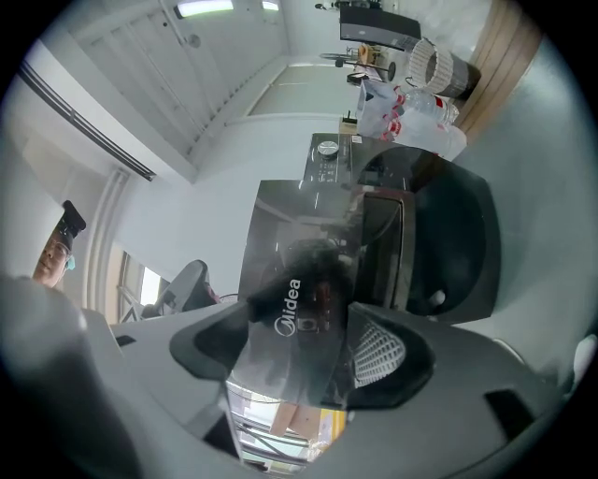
Operator: What's the depth to point (332, 109)?
Robot: 1.82 m
Operator: How far is point (216, 140) from me, looking through this camera?
Robot: 1.66 m
Operator: How far into the scene is point (227, 180), counting from the camera?
Robot: 1.41 m
Operator: Estimate how far from the lens point (287, 105) is.
Robot: 1.98 m
Operator: What is the depth value of point (243, 141)?
Robot: 1.56 m
Operator: How far back from the lens is point (203, 270)?
Robot: 0.19 m
Operator: Give the depth of point (206, 152) relative to the camera.
Robot: 1.60 m
Operator: Point (216, 140) is how far from point (287, 105)?
Robot: 1.41 m
